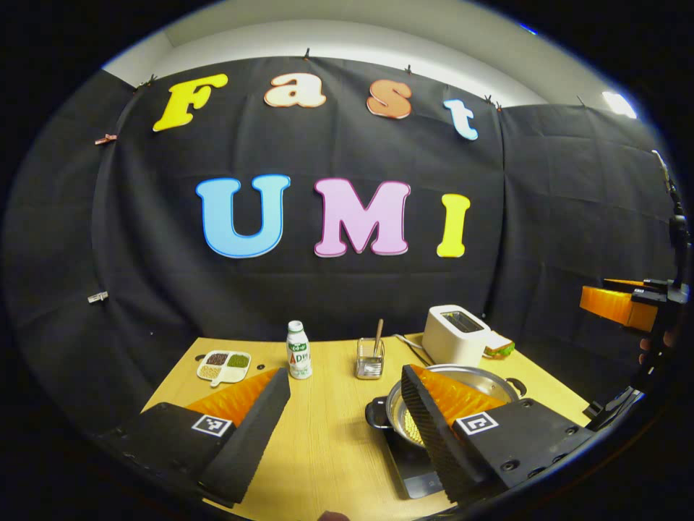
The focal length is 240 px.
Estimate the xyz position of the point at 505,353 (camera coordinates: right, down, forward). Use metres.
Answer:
(0.500, 0.325, 0.546)

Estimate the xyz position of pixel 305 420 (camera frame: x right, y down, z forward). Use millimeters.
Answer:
(-93, 415, 405)

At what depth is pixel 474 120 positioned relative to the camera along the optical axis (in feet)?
2.656

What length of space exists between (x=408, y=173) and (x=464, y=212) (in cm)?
30.5

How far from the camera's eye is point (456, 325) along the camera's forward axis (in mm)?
618

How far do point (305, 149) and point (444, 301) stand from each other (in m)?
0.881

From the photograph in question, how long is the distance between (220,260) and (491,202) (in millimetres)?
1167

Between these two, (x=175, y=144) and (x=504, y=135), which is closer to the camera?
(x=175, y=144)

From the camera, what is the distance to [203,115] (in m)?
0.601

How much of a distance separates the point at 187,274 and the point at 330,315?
22.54 inches

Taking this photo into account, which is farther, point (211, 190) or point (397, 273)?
point (397, 273)

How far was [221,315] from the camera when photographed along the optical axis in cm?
76.4

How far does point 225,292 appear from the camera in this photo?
0.756 m

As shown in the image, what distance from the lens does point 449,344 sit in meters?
0.555

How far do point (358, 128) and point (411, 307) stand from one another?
824mm

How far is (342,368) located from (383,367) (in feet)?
0.419

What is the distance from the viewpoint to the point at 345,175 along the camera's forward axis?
0.769 metres

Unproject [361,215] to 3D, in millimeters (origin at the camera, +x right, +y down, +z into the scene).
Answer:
(53, -179, 806)

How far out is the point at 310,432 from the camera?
367mm

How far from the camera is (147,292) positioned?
2.203ft
